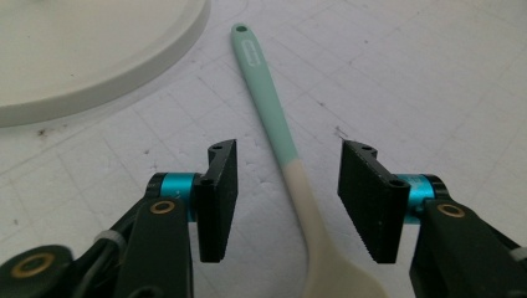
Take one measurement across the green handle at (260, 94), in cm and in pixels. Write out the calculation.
Real size ≈ 1.3 cm
Endpoints: (252, 98), (275, 89)
Size in pixels = √((275 - 252)² + (98 - 89)²) = 25 px
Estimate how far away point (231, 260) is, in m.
0.10
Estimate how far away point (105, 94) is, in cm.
13.9
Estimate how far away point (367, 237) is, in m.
0.08
